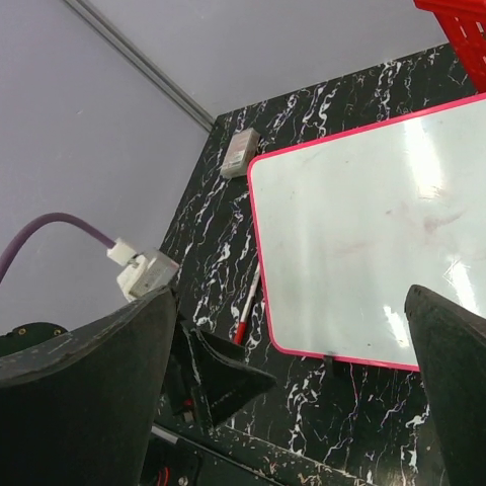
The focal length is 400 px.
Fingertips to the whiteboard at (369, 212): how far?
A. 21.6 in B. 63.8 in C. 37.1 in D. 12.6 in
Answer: D
